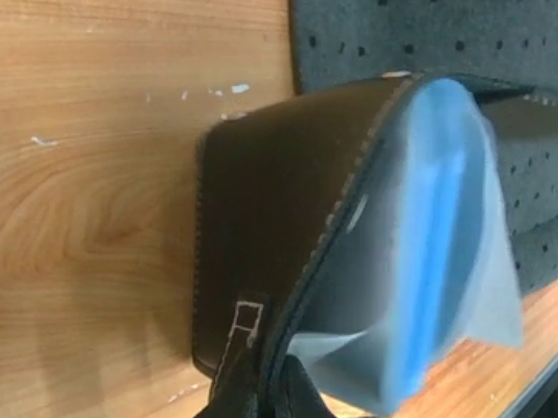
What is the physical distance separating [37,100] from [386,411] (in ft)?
0.370

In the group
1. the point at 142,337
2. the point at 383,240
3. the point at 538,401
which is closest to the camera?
the point at 383,240

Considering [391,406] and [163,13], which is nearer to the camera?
[391,406]

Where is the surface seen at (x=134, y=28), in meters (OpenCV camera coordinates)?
(-0.041, -0.050, 0.193)

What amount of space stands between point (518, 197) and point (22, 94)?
10.29 inches

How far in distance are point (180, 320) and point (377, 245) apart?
0.320 feet

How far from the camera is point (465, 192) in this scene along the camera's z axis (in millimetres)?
136

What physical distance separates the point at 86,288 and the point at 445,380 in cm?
24.5

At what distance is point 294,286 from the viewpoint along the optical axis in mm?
120

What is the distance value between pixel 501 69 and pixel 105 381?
8.62 inches

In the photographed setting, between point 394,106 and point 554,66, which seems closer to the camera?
point 394,106

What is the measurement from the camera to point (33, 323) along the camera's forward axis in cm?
16.5

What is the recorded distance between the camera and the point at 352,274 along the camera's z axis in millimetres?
125

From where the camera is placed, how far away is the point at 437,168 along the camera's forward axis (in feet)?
0.435

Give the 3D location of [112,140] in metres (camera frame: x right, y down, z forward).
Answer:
(-0.046, -0.018, 0.186)

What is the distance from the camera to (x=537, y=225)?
37.6cm

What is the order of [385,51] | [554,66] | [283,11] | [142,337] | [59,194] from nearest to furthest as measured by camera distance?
[59,194] → [142,337] → [283,11] → [385,51] → [554,66]

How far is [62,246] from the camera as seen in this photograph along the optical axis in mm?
172

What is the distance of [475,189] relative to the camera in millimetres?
137

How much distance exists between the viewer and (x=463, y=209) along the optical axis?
5.37 inches

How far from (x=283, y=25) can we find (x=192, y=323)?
117 mm

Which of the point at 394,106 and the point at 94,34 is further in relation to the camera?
the point at 94,34

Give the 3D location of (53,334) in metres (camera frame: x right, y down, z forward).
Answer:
(-0.059, 0.032, 0.169)
